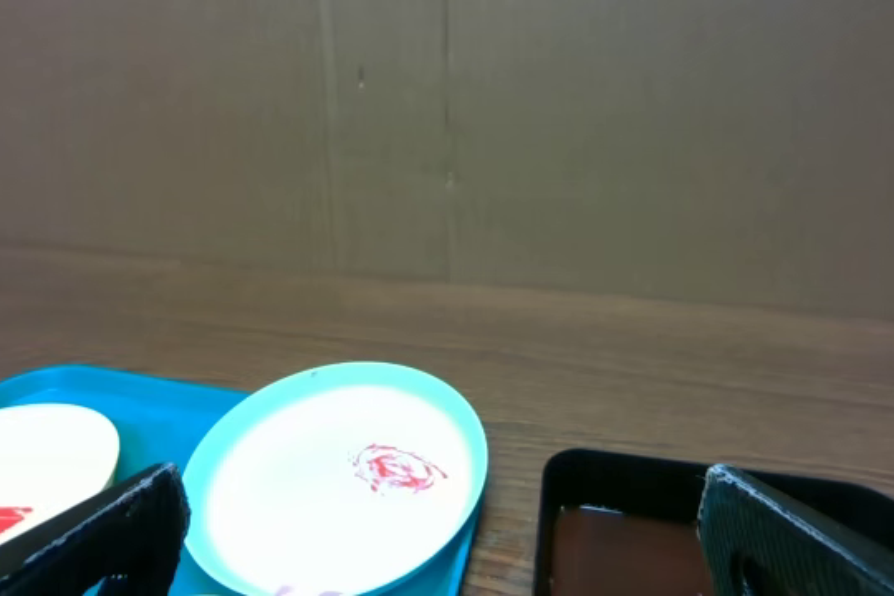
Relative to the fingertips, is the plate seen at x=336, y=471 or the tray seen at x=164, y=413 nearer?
plate

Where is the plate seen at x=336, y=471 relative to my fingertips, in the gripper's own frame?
6.8 cm to the left, 17.4 cm down and 19.5 cm forward

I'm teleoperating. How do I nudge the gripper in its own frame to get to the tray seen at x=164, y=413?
22.1 cm to the left, 18.9 cm down and 27.3 cm forward

